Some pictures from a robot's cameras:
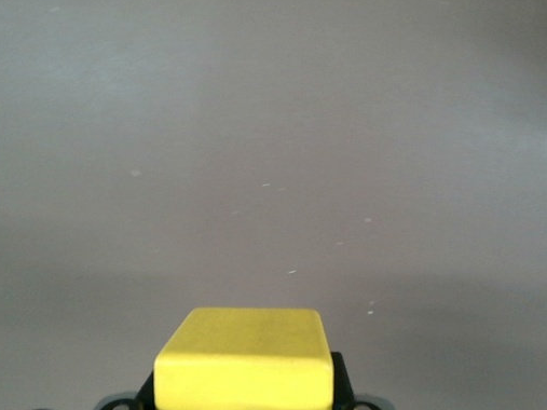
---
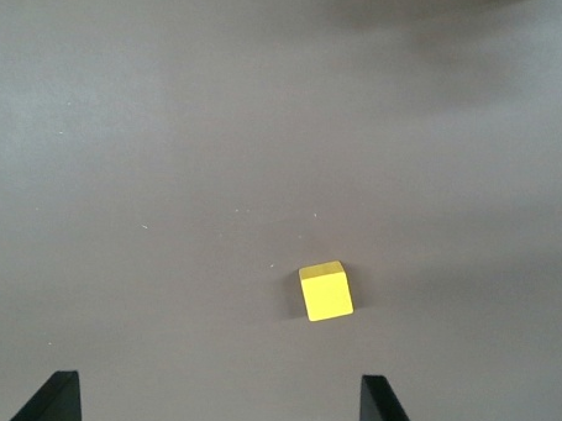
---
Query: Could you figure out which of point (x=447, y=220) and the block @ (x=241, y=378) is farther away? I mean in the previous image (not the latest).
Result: point (x=447, y=220)
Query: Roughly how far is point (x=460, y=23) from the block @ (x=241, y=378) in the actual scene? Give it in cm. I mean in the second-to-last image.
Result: 33.3
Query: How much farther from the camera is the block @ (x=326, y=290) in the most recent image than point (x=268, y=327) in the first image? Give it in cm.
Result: 38.2
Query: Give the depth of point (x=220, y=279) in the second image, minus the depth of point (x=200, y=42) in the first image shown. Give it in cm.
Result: 22.6
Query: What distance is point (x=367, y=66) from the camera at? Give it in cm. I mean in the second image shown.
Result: 53.3
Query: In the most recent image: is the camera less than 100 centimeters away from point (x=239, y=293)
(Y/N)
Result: Y
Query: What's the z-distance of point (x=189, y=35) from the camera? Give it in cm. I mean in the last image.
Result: 52.5
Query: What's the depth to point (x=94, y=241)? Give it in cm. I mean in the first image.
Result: 36.3
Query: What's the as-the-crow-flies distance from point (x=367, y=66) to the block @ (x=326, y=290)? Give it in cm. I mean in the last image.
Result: 25.1
